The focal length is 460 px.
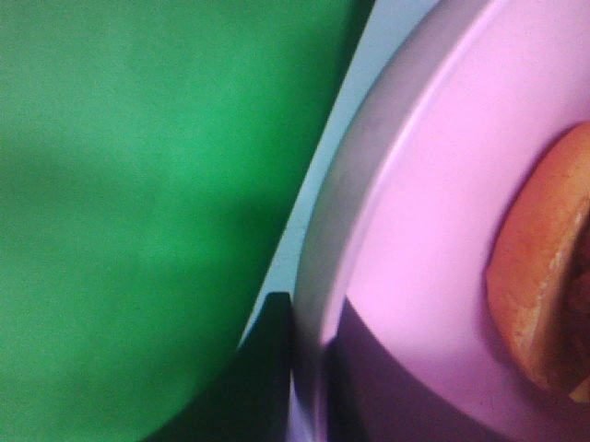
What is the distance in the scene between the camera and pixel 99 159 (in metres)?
0.147

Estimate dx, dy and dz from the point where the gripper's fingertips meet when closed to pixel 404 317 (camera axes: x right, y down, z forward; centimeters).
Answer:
(3.1, 0.1, 1.0)

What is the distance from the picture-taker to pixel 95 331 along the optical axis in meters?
0.164

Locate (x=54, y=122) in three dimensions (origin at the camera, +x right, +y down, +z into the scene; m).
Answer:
(-0.071, -0.024, 0.138)

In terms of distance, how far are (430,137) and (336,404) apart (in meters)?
0.071

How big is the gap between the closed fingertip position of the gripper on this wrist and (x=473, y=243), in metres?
0.060

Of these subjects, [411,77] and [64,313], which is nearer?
[411,77]

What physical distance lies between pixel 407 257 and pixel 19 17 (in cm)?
12.4

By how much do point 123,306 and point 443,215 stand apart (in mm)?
115

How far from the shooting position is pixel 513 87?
122mm

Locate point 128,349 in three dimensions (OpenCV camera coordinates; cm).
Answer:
(-6.2, 5.4, 17.3)

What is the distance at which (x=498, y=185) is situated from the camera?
0.448ft

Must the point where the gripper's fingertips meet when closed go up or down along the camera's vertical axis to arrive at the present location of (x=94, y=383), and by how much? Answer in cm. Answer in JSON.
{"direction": "down", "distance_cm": 3.4}

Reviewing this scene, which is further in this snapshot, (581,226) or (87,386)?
(87,386)

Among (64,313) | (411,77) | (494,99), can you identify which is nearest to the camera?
(411,77)

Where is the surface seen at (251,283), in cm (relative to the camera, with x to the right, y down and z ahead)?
(-1.8, 3.3, 19.3)

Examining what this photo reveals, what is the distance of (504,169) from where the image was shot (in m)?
0.135

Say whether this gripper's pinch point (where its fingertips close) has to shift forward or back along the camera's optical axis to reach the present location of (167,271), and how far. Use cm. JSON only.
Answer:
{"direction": "forward", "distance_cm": 5.2}

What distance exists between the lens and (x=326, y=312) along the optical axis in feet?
0.286

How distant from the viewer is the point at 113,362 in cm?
17.1

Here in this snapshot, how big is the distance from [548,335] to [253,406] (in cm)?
11.0

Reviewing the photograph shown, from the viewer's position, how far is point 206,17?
6.07 inches

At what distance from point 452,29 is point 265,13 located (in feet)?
0.327

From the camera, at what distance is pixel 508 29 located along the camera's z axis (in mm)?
111

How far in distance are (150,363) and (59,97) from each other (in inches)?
4.08

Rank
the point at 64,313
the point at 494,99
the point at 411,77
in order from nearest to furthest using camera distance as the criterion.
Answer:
the point at 411,77 < the point at 494,99 < the point at 64,313

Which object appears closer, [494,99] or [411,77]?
[411,77]
